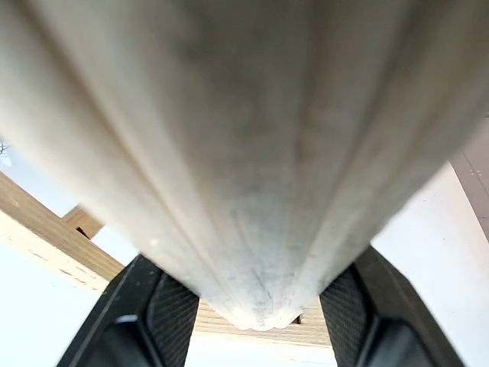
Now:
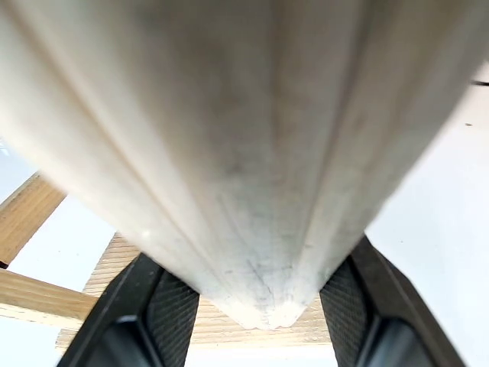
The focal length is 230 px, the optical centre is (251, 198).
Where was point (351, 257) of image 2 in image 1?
on the gripper
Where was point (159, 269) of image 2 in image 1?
on the gripper
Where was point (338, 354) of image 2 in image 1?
on the gripper
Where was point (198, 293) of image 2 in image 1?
on the gripper
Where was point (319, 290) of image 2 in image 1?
on the gripper
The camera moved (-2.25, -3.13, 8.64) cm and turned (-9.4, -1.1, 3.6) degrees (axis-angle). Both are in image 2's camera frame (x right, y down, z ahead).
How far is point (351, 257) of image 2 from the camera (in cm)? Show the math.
Same point in image 1: it moves with the camera, so can't triangulate
Depth: about 6.3 cm
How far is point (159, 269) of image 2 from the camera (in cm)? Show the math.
Same point in image 1: it moves with the camera, so can't triangulate
Depth: about 6.1 cm
